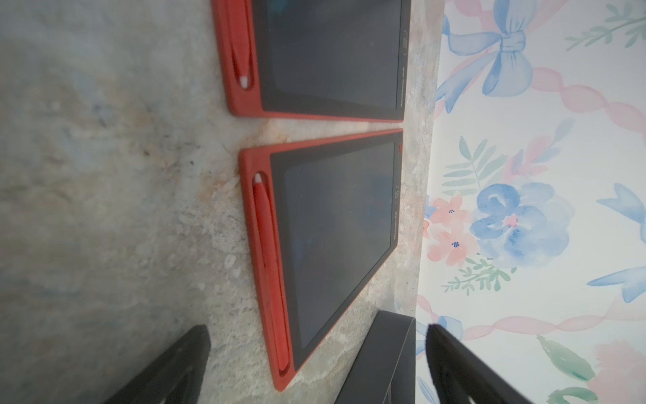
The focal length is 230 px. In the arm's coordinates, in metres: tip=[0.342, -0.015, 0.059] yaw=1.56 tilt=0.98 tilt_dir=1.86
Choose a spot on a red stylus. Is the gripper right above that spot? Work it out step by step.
Red stylus: pixel (261, 198)
Going straight down, the gripper lands at: (251, 297)
Gap right in the picture ≈ 0.006 m
Gap up in the picture ≈ 0.049 m
Picture right, in the arm's axes = (cos(yaw), sin(yaw)) = (cos(1.56), sin(1.56)) = (0.011, 1.000)
Picture up, in the arm's axes = (-sin(yaw), cos(yaw)) = (-1.000, 0.011)
Move = gap right × picture right + gap up × picture up = 0.006 × (0.011, 1.000) + 0.049 × (-1.000, 0.011) = (-0.049, 0.007) m
Target = tip + move = (0.342, -0.015) + (-0.049, 0.007) = (0.293, -0.008) m
Distance to move = √((-0.049)² + 0.007²) = 0.049 m
Lined up (within 0.02 m)? 0.049 ≥ 0.02, so no
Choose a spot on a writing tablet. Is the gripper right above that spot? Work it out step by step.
Writing tablet: pixel (321, 187)
Going straight down, the gripper lands at: (251, 297)
Gap right in the picture ≈ 0.059 m
Gap up in the picture ≈ 0.048 m
Picture right, in the arm's axes = (cos(yaw), sin(yaw)) = (cos(1.56), sin(1.56)) = (0.011, 1.000)
Picture up, in the arm's axes = (-sin(yaw), cos(yaw)) = (-1.000, 0.011)
Move = gap right × picture right + gap up × picture up = 0.059 × (0.011, 1.000) + 0.048 × (-1.000, 0.011) = (-0.047, 0.060) m
Target = tip + move = (0.342, -0.015) + (-0.047, 0.060) = (0.295, 0.045) m
Distance to move = √((-0.047)² + 0.060²) = 0.076 m
Lined up (within 0.02 m)? 0.076 ≥ 0.02, so no
